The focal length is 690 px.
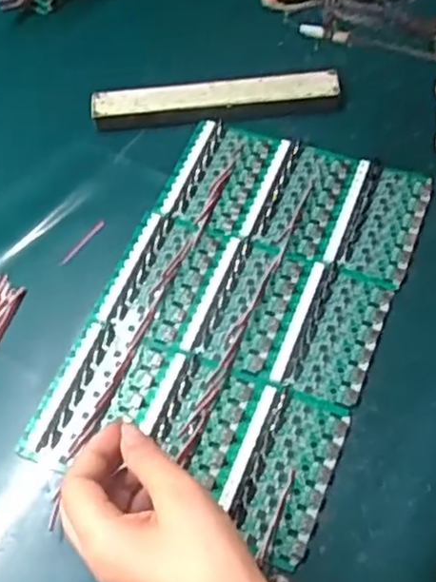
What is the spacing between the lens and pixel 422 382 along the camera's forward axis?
1.460 feet

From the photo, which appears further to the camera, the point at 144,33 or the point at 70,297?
the point at 144,33

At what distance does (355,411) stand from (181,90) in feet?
0.966

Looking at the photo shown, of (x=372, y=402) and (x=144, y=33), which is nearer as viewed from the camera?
(x=372, y=402)

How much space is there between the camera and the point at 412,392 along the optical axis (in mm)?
443

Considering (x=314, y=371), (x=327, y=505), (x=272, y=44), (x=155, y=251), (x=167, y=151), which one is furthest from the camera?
(x=272, y=44)

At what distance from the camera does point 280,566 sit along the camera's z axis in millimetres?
388

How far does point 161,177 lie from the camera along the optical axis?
536 millimetres

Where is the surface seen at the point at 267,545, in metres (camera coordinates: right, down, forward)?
(0.028, 0.147, 0.394)

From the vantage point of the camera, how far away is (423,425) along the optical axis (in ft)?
1.422

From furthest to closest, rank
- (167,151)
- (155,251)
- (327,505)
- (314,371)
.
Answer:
1. (167,151)
2. (155,251)
3. (314,371)
4. (327,505)

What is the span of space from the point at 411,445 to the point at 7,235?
32.9cm

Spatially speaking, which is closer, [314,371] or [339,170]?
[314,371]

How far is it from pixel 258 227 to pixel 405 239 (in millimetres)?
104

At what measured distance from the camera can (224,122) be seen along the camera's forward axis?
0.558m

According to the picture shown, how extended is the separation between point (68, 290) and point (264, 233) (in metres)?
0.149

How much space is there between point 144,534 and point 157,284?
20.4 cm

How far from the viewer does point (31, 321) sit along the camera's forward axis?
480 mm

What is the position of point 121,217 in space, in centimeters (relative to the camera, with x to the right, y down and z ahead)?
(-7.3, -5.6, 51.5)

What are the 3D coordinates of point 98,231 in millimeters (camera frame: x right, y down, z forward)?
(-90, -45, 512)

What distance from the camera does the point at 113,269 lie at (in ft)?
1.636

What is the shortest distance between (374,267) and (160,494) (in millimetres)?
240

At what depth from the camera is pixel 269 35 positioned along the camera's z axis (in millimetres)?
620
